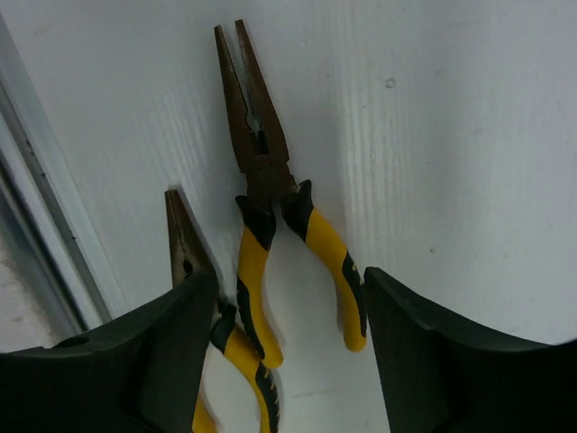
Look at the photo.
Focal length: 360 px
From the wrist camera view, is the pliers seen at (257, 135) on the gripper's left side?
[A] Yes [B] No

A

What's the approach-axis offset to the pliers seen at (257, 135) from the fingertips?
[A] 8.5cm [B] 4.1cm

B

